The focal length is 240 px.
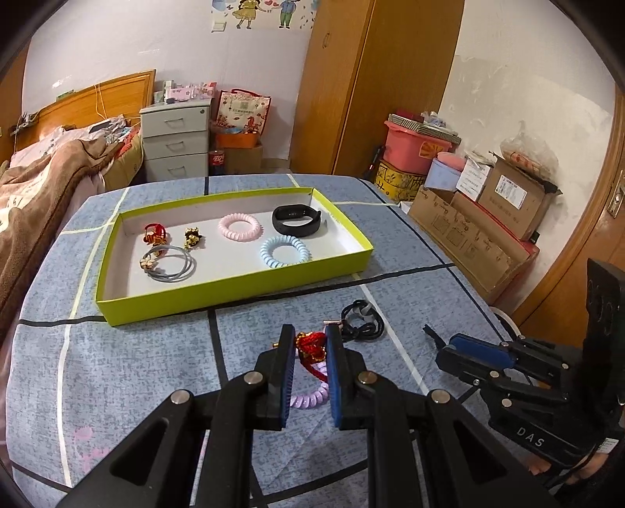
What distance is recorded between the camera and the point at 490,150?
76.1 cm

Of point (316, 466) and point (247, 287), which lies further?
point (247, 287)

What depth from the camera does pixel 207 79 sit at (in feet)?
3.769

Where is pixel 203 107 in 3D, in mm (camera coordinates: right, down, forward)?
(-548, -837, 951)

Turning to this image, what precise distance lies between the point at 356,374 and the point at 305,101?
5.491 feet

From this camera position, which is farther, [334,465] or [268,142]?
[268,142]

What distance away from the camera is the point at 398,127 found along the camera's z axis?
886 millimetres

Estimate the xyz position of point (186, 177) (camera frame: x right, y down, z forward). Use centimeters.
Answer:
(-71.7, -53.3, 120.2)

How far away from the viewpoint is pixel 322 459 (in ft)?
0.405

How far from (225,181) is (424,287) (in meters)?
0.351

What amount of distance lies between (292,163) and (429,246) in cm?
160.9

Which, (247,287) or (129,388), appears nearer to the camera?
(129,388)

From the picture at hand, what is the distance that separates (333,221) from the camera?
31.3cm

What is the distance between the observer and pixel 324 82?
1023mm

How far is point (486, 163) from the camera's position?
2.157ft

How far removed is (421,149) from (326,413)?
111.5 centimetres

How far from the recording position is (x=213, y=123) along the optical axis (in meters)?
1.255

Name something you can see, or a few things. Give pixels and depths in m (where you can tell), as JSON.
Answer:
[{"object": "blue checked cloth", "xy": [129, 364], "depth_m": 0.140}, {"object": "red cord bracelet", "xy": [311, 346]}, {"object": "black wristband", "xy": [297, 220]}, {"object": "lime-green tray", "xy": [234, 289], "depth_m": 0.197}]
